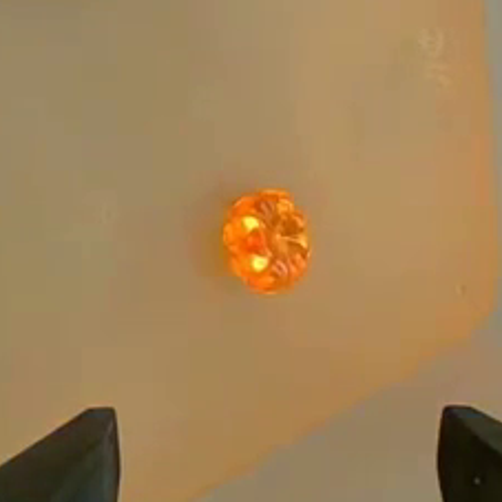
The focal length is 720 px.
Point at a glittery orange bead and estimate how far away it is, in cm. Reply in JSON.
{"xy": [264, 228], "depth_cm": 16.7}
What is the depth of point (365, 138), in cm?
18.2
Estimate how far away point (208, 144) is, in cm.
16.2
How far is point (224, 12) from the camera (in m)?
0.15
